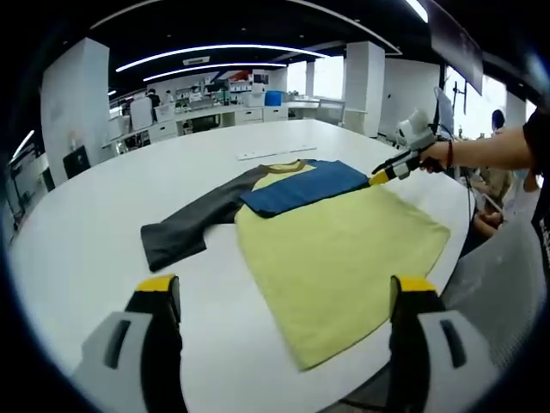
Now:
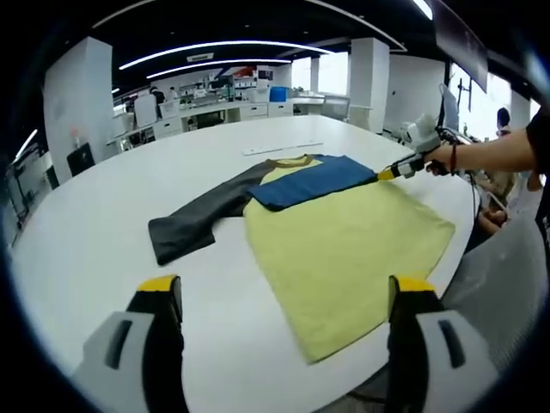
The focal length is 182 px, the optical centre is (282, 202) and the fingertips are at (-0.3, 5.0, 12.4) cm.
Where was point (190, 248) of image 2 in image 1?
[182, 255]
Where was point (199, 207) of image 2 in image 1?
[193, 212]
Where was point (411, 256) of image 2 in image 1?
[405, 262]
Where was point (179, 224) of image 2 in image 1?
[171, 230]
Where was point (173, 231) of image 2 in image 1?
[165, 237]
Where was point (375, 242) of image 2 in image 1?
[367, 247]
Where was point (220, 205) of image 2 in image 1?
[214, 209]
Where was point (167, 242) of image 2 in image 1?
[159, 248]
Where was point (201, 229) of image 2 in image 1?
[194, 234]
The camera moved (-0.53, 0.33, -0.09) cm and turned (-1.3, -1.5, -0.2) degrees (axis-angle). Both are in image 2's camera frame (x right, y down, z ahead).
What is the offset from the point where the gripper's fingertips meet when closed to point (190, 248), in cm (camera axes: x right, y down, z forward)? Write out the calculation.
Match in image 1: (182, 255)
Lens distortion: too large to triangulate
Estimated depth ≈ 24.4 cm
Right of the camera ≈ -14.0 cm
Down from the camera ≈ 7.0 cm
From the fingertips = (right, down, depth) - fingertips = (-14.0, 7.0, 24.4) - (-0.3, 5.0, 12.4) = (-13.7, 2.0, 12.0) cm
Between the fingers? no
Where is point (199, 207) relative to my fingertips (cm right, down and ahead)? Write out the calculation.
Match in image 1: (193, 212)
Lens distortion: small
Corrected for the turn = (193, 212) rotated by (1.3, 1.5, 0.2) degrees = (199, 207)
Parallax in x = 199 - 199 = 0 px, too small to triangulate
Estimated depth ≈ 31.2 cm
Right of the camera ≈ -15.4 cm
Down from the camera ≈ 0.9 cm
From the fingertips = (right, down, depth) - fingertips = (-15.4, 0.9, 31.2) - (-0.3, 5.0, 12.4) = (-15.1, -4.1, 18.8) cm
Between the fingers? no
